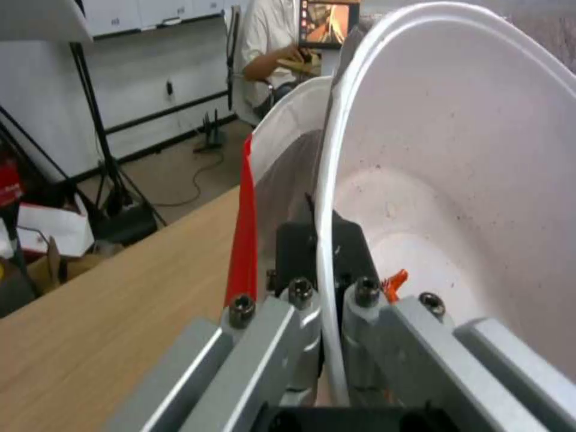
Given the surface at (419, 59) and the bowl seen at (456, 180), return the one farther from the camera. It's the bowl seen at (456, 180).
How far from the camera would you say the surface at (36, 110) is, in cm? I'd estimate 209.6 centimeters.
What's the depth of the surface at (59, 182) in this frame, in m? Somewhere near 2.125 meters.
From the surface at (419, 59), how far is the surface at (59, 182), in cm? It comes to 263.1 centimeters.
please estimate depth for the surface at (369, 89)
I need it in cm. Estimated at 18.2 centimeters.
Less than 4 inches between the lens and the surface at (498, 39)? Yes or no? no
